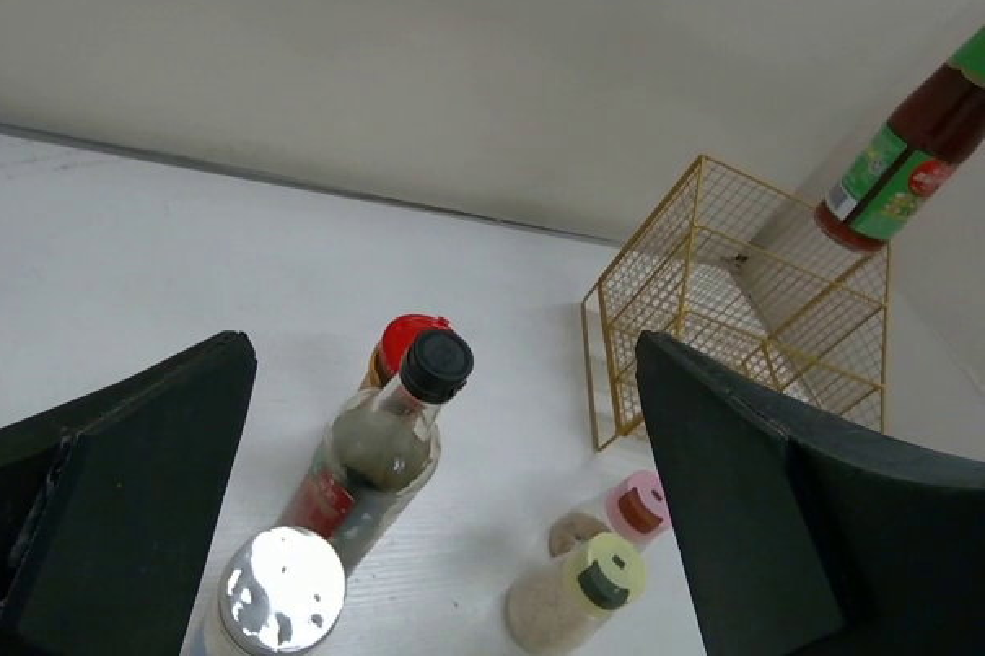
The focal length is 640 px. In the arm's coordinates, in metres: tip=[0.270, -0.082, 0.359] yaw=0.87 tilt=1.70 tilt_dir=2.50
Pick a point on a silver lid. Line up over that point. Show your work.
Silver lid: at (280, 591)
Spot straight below the gripper: (265, 630)
Error right in the image ≈ 0.003 m
Error up in the image ≈ 0.017 m
Image right, in the arm's axes = (cos(yaw), sin(yaw)) = (cos(0.87), sin(0.87)) = (0.645, 0.764)
Image up, in the arm's axes = (-sin(yaw), cos(yaw)) = (-0.764, 0.645)
Move = error right × image right + error up × image up = 0.003 × (0.645, 0.764) + 0.017 × (-0.764, 0.645) = (-0.011, 0.013) m
Target = tip + move = (0.270, -0.082) + (-0.011, 0.013) = (0.259, -0.069) m
Length of the move = √((-0.011)² + 0.013²) = 0.017 m
Lined up to begin with (within 0.02 m)? 0.017 < 0.02, so yes
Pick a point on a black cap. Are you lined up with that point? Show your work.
Black cap: at (437, 367)
Spot straight below the gripper: (265, 630)
Error right in the image ≈ 0.039 m
Error up in the image ≈ 0.088 m
Image right, in the arm's axes = (cos(yaw), sin(yaw)) = (cos(0.87), sin(0.87)) = (0.645, 0.764)
Image up, in the arm's axes = (-sin(yaw), cos(yaw)) = (-0.764, 0.645)
Move = error right × image right + error up × image up = 0.039 × (0.645, 0.764) + 0.088 × (-0.764, 0.645) = (-0.042, 0.087) m
Target = tip + move = (0.270, -0.082) + (-0.042, 0.087) = (0.228, 0.005) m
Length of the move = √((-0.042)² + 0.087²) = 0.097 m
Lined up (within 0.02 m)? 0.097 ≥ 0.02, so no
